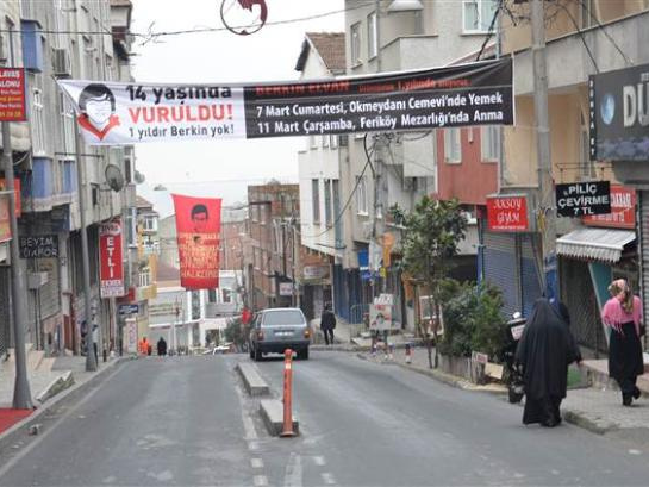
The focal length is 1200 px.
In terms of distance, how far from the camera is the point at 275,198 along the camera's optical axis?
73192mm

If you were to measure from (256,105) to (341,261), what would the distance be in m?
34.3

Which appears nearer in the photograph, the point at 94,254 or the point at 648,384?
the point at 648,384

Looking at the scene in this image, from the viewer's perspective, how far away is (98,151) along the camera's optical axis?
4739 centimetres

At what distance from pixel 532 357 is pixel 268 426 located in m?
3.63

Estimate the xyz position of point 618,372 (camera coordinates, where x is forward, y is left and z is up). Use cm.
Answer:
(1578, -387, -169)

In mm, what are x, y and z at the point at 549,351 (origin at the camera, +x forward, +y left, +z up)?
(14910, -2797, -1347)

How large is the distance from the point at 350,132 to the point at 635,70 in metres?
4.17

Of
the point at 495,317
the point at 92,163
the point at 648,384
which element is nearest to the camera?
the point at 648,384

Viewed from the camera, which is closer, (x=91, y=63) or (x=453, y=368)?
(x=453, y=368)

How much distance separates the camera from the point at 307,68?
57783 millimetres

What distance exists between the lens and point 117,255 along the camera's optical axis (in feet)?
161

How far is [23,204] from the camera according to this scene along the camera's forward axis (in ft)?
92.9

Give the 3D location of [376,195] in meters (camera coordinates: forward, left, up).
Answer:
(41.93, -1.83, 1.66)

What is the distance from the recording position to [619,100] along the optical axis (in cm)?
1776

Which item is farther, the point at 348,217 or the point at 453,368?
the point at 348,217

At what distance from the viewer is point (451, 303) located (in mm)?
25121

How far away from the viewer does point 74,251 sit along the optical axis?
46921 millimetres

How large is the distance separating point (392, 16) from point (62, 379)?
22.0 meters

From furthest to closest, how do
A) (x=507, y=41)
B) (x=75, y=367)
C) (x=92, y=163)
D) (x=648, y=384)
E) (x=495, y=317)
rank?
(x=92, y=163)
(x=75, y=367)
(x=507, y=41)
(x=495, y=317)
(x=648, y=384)

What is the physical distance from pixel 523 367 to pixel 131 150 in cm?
4913

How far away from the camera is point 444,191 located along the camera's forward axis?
35.5 m

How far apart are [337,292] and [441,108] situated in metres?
39.8
